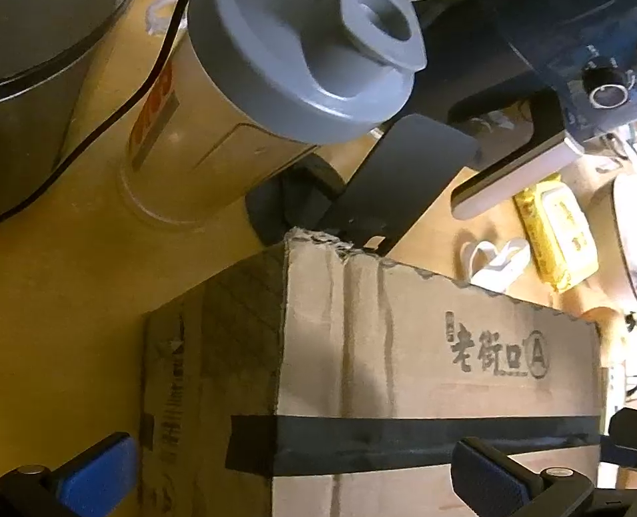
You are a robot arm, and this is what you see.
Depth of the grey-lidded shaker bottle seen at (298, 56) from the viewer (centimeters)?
13.5 centimeters, roughly.
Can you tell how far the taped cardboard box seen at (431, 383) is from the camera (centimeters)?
I'd estimate 15.6 centimeters.
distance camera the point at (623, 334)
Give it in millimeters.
Estimated at 471 millimeters.
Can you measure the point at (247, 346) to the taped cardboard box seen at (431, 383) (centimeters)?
They're about 6.2 centimeters apart.
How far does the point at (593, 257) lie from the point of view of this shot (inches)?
Roughly 18.8 inches.
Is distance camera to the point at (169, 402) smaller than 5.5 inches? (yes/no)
no
